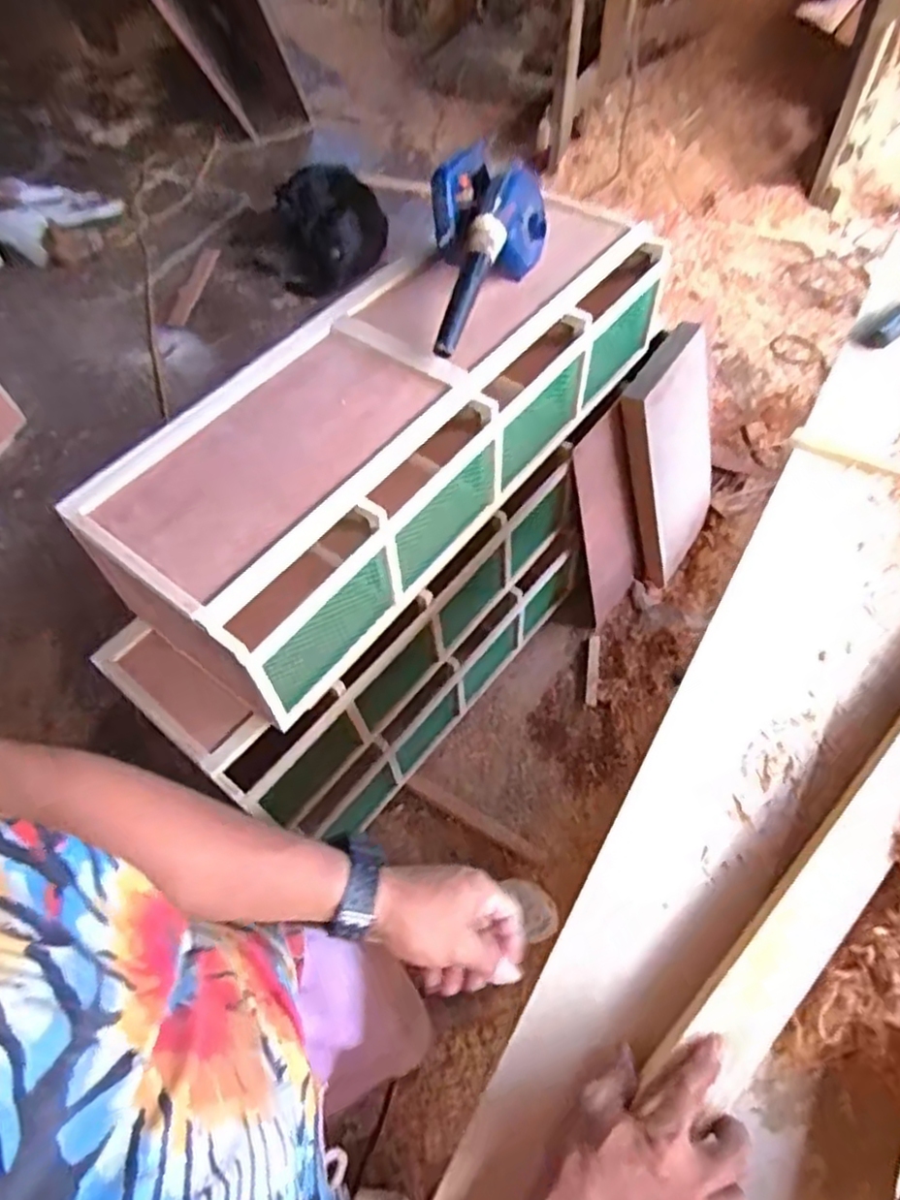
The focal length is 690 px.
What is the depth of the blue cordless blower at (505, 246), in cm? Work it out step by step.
Opposite edges: (448, 159), (452, 355)
True span: about 30.5 cm
Span in the image = sqrt((452 - 448)^2 + (355 - 159)^2) = 196 px
Depth = focal length * true span / span in the image = 690 * 30.5 / 196 = 107.4 cm
